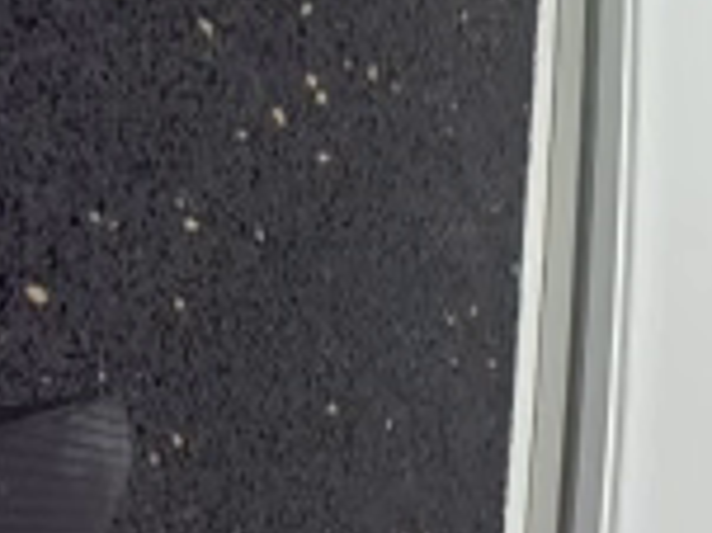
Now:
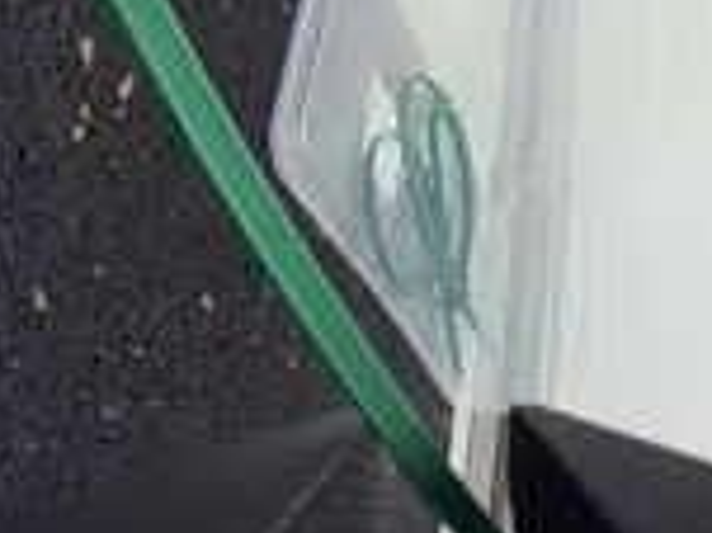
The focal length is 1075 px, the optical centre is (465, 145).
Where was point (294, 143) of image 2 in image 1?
out of view
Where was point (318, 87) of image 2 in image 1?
out of view
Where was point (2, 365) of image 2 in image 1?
out of view
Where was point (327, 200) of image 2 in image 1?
out of view
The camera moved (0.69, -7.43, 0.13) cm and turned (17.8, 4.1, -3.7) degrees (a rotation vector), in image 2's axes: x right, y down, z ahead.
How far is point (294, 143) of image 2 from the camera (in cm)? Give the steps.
Match in image 1: out of view, so can't triangulate
Depth by eye ≈ 34.3 cm
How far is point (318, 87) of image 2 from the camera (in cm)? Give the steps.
Match in image 1: out of view, so can't triangulate
Depth by eye ≈ 36.6 cm
